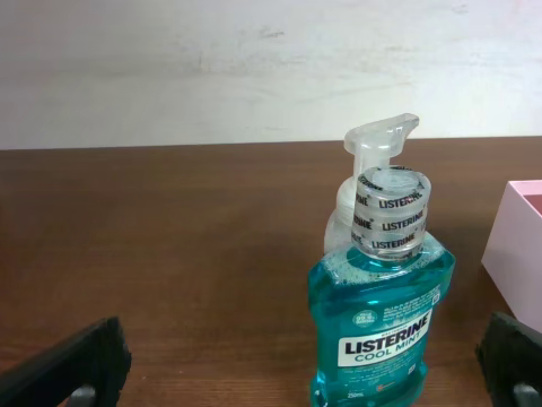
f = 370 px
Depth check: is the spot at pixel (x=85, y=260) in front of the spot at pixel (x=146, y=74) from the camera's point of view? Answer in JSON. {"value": true}
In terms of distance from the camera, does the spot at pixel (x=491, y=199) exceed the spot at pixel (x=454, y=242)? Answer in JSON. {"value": true}
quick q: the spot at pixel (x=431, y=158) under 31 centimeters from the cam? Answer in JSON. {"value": false}
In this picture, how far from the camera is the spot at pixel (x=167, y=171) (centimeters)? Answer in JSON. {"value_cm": 56.5}
